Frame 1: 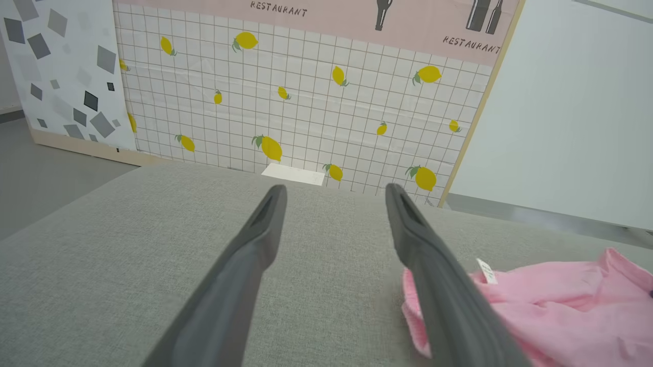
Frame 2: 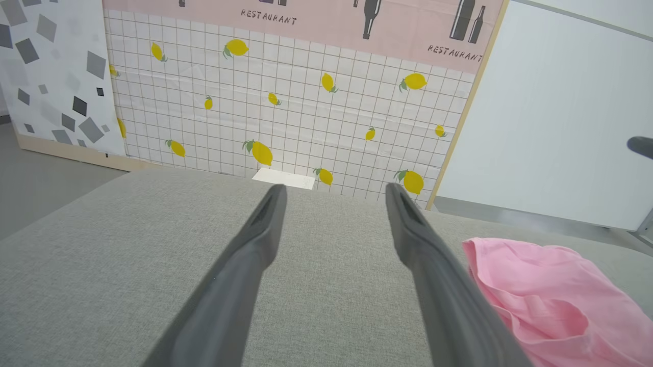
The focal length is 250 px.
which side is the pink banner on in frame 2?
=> Right.
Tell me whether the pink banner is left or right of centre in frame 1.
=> Right.
